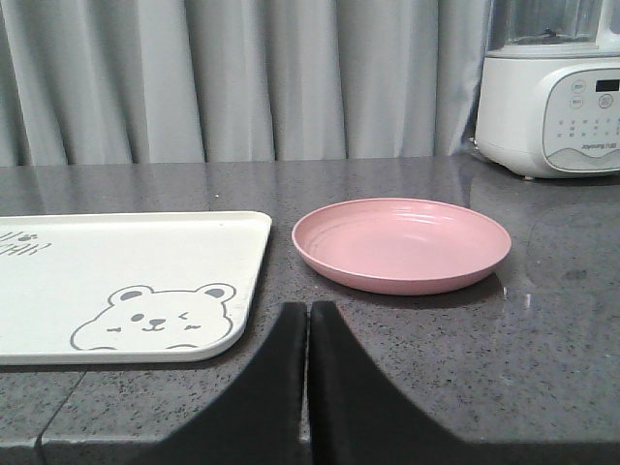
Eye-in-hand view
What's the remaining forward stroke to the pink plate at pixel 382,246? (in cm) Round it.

about 33 cm

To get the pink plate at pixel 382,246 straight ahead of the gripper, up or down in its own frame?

down

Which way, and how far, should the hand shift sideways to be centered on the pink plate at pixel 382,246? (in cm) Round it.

right: 7 cm

